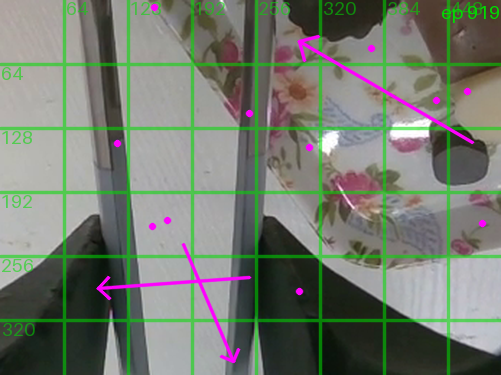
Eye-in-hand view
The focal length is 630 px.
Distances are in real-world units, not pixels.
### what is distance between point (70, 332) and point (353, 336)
Just about 3.9 cm.

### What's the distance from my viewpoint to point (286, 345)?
Close to 9.8 cm.

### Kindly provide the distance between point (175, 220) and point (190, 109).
I get 6.3 cm.

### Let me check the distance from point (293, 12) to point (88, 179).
My estimate is 13.0 cm.

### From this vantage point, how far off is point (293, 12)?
Close to 16.2 cm.

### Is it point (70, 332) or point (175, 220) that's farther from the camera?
Probably point (175, 220).

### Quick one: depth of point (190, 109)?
Its depth is about 22.2 cm.

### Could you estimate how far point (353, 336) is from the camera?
Its depth is about 7.8 cm.

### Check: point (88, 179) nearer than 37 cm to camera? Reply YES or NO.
YES

